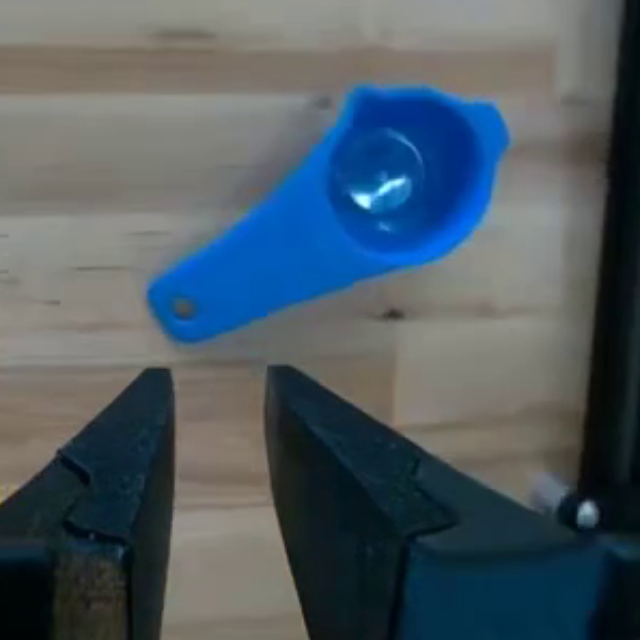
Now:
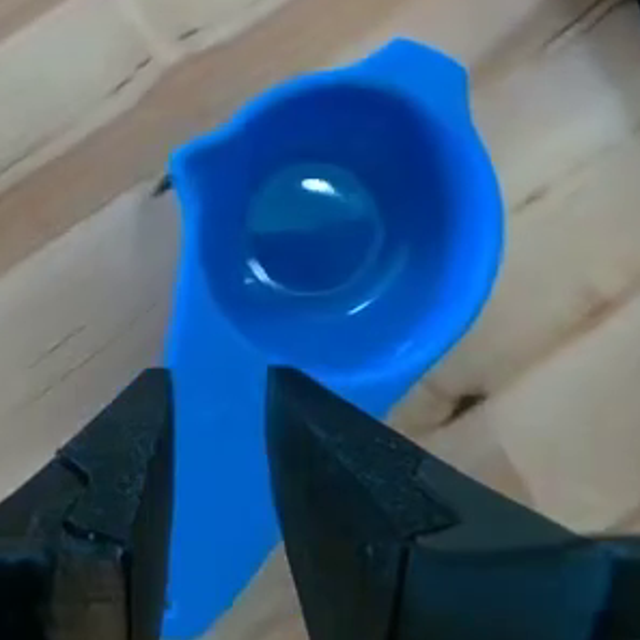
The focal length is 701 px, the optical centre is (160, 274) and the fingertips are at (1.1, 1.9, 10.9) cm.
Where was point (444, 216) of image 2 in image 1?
[452, 203]
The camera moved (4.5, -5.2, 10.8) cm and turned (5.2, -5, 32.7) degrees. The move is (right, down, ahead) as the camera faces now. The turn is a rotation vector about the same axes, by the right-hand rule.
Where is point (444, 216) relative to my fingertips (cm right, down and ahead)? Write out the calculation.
Same point in image 1: (452, 203)
Lens distortion: small
With the camera's turn undone = (452, 203) rotated by (-5.2, 5, -32.7) degrees = (448, 96)
Disparity in y = 96 - 216 = -120 px
Pixels from centre = 96 - 274 = -178 px
Depth = (focal length * move down - pixels from centre * move ahead) / disparity = (701 * (-5.2) - (-178) * 10.8) / (-120) = (-3645.2 - (-1922.4)) / (-120) = -1722.8 / (-120) = 14.4 cm
Right of the camera = (x - centre x) * depth / focal length = (444 - 160) * 14.4 / 701 = 5.8 cm
Down from the camera = (y - centre y) * depth / focal length = (216 - 274) * 14.4 / 701 = -1.2 cm
From the fingertips = (right, down, depth) - fingertips = (5.8, -1.2, 14.4) - (1.1, 1.9, 10.9) = (4.7, -3.1, 3.5) cm
Between the fingers? no
